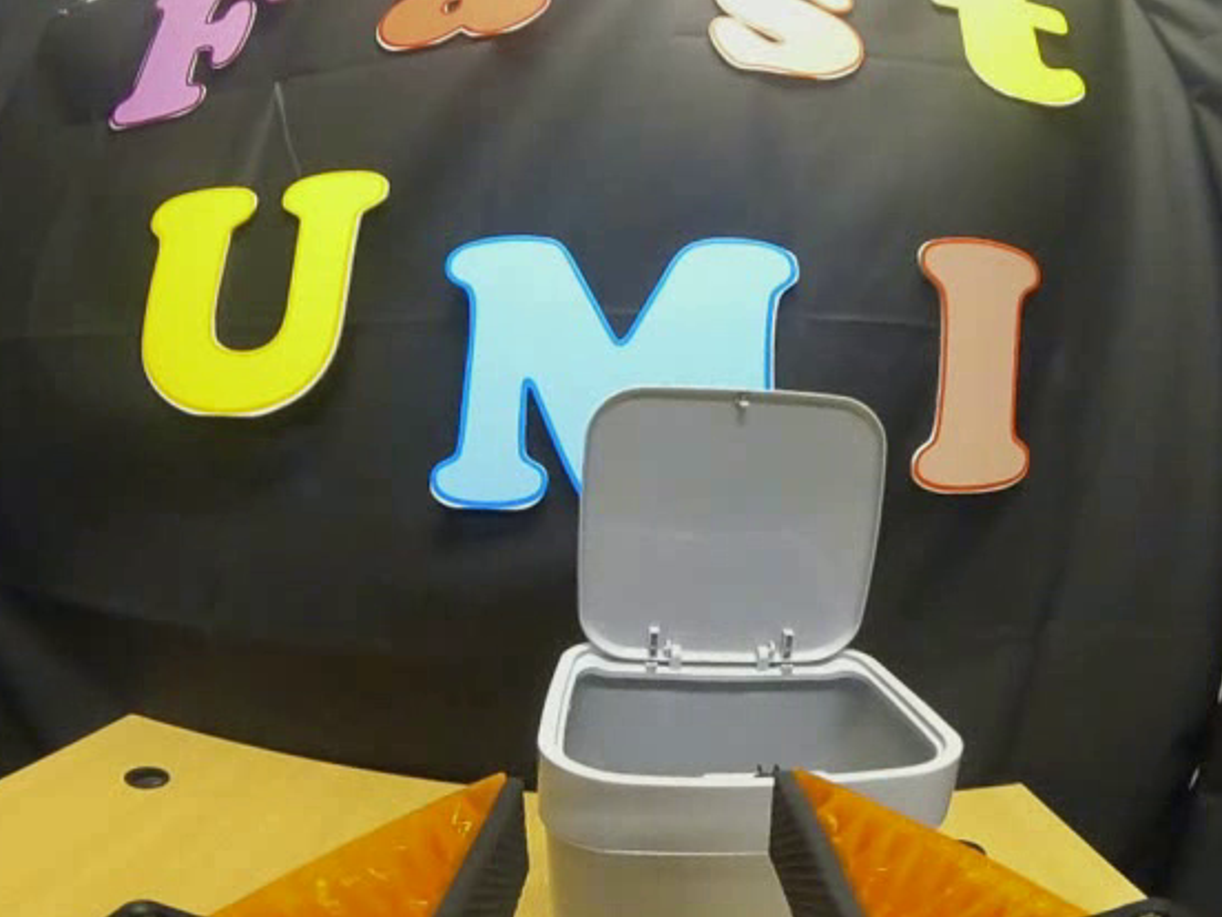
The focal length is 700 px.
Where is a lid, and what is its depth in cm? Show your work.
Location: (733, 475)
Opposite edges: (581, 521), (878, 530)
Span in the image = √((878 - 581)² + (530 - 521)²) = 297 px
Real span ≈ 19.2 cm
Distance from the camera = focal length · real span / span in the image = 700 · 19.2 / 297 = 45.3 cm
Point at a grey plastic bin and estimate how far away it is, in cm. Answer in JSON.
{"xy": [713, 689], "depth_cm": 45.4}
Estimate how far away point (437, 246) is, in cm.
65.6
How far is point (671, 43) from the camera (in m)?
0.648
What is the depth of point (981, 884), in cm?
8.8
